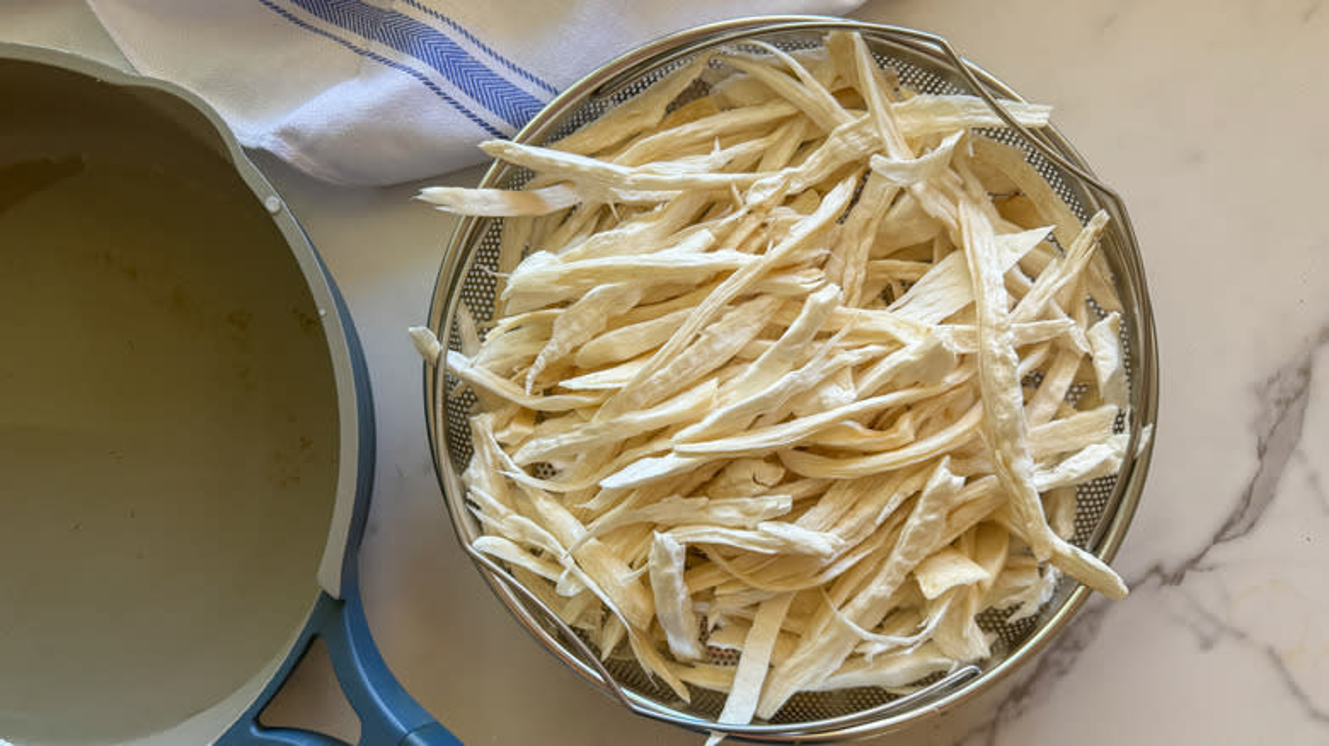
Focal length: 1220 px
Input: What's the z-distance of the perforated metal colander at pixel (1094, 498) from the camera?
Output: 41.1 cm
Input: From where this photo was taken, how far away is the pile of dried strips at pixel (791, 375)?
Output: 36.7 cm
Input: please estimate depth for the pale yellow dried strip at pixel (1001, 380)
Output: 37.0 cm
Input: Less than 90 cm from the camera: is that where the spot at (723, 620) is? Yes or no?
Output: yes
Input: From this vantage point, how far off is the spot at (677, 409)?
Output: 38.1 cm
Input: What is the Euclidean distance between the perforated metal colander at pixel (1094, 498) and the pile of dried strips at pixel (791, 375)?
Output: 12.3 cm
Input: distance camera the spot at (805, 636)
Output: 39.3 cm
